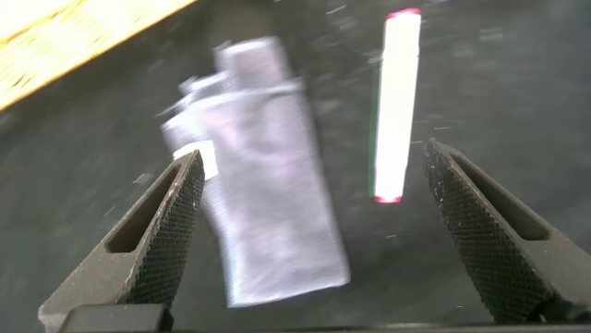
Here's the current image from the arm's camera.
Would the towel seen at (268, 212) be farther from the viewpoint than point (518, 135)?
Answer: no
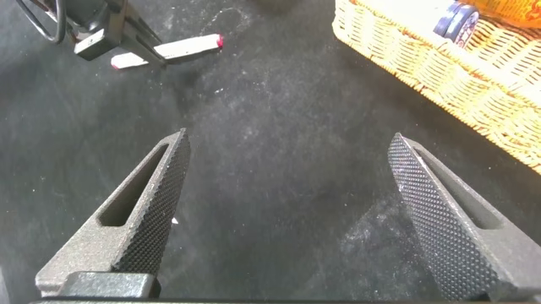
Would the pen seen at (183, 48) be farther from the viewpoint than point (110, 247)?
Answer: yes
